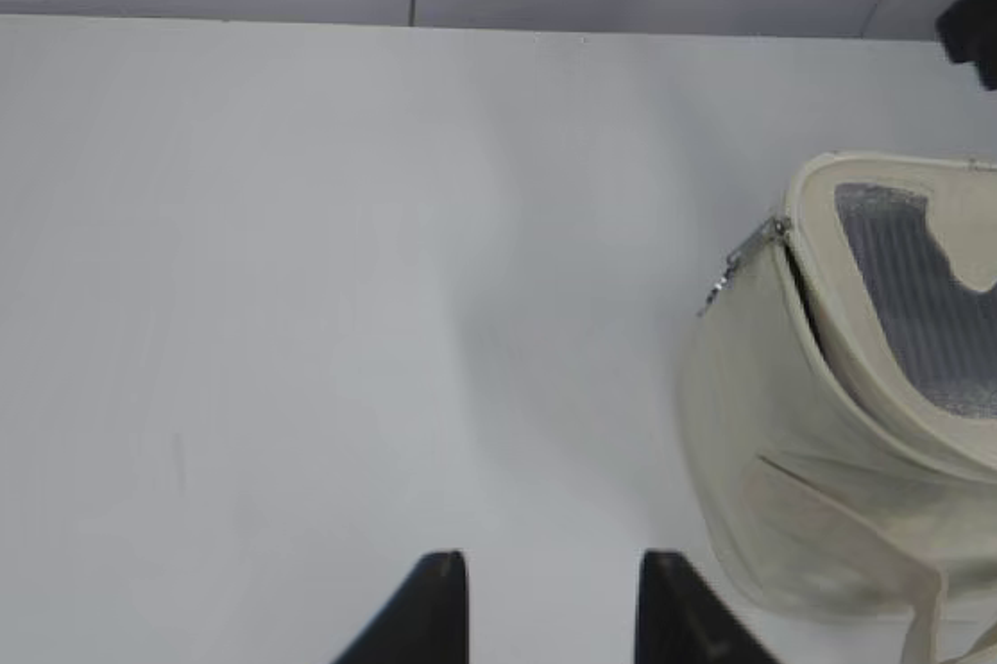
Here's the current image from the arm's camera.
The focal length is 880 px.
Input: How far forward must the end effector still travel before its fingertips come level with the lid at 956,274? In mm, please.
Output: 234 millimeters
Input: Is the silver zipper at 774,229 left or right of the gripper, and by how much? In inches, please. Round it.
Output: 3 inches right
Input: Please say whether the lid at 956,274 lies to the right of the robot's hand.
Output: Yes
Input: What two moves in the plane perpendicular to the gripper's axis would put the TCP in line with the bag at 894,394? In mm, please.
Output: 115 millimeters right, 37 millimeters down
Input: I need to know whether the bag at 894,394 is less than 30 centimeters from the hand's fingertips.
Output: Yes
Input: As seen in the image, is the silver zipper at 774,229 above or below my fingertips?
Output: Above
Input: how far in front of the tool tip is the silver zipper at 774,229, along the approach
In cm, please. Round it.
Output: 23 centimeters
